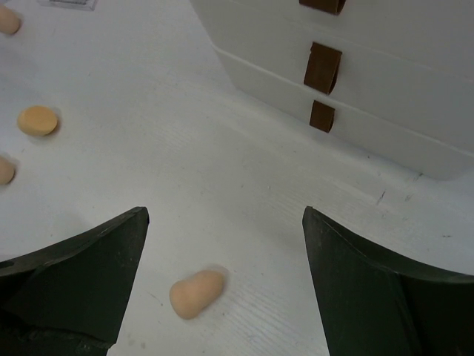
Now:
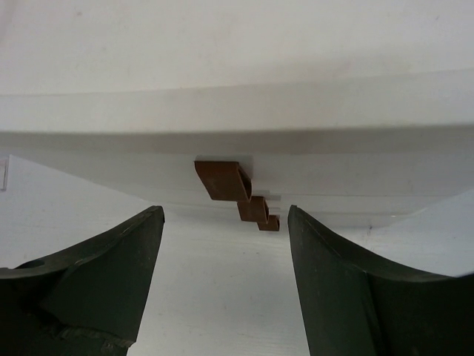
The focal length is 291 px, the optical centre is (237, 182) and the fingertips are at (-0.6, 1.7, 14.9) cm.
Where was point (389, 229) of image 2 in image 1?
[439, 184]
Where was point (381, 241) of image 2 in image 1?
[424, 192]
